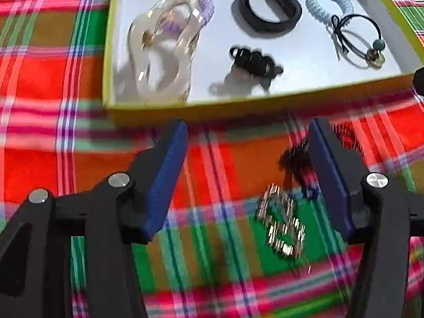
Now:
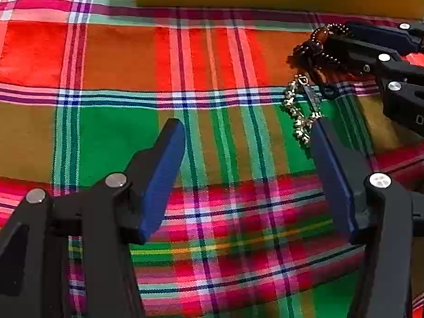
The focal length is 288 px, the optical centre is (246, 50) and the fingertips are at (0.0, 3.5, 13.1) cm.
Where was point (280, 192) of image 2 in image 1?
[255, 289]
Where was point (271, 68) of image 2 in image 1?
[244, 181]
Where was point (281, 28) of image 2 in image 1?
[255, 135]
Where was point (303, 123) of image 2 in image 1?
[276, 229]
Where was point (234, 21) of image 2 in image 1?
[208, 134]
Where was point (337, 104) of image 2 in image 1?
[311, 206]
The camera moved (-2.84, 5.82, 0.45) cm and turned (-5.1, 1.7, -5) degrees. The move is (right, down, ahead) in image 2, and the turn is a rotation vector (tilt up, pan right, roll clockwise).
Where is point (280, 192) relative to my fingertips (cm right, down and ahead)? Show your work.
In image 1: (255, 289)
Lens distortion: too large to triangulate
Depth by eye ≈ 13.5 cm
Right of the camera ≈ 1.8 cm
Down from the camera ≈ 7.4 cm
Offset = (right, down, depth) - fingertips = (1.8, 7.4, 13.5) - (0.0, 3.5, 13.1) = (1.8, 3.9, 0.4) cm
Would closing now pinch that exact spot? no
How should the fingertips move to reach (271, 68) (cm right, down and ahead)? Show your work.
In image 1: (244, 181)
Lens distortion: too large to triangulate
Depth by eye ≈ 17.7 cm
Right of the camera = (x - centre x) × depth / focal length = (271 - 246) × 17.7 / 288 = 1.5 cm
Down from the camera = (y - centre y) × depth / focal length = (68 - 50) × 17.7 / 288 = 1.1 cm
Offset = (right, down, depth) - fingertips = (1.5, 1.1, 17.7) - (0.0, 3.5, 13.1) = (1.5, -2.4, 4.6) cm
Would closing now pinch that exact spot? no
